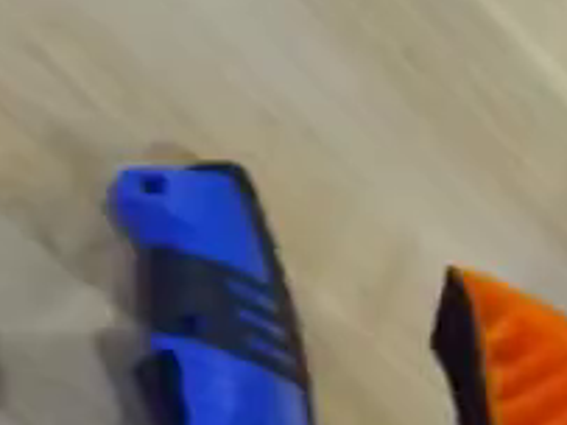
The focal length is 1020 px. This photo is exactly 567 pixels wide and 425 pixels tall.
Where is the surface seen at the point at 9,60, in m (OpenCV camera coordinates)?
(-0.084, -0.047, 0.309)

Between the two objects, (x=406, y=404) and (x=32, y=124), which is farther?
(x=406, y=404)

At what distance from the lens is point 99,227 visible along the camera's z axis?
0.316 m

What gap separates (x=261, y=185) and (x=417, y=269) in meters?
0.069

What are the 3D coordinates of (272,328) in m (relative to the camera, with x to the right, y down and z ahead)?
(-0.003, 0.031, 0.273)

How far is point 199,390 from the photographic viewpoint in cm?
25.8

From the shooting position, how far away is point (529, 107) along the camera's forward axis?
417mm

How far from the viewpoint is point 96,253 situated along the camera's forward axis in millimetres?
314

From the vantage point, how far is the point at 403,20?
39.1cm

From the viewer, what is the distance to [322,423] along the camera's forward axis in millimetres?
346

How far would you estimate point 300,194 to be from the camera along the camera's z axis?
35.6 centimetres

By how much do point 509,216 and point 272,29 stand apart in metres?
0.119

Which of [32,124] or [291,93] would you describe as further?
[291,93]

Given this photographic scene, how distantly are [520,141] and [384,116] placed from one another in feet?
0.210

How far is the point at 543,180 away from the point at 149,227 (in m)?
0.191

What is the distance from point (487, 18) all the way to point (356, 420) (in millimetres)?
168

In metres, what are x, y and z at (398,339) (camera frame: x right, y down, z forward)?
(0.040, 0.045, 0.367)

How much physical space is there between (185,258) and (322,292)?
0.090m

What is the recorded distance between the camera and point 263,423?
0.258 metres

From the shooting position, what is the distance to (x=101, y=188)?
319 mm
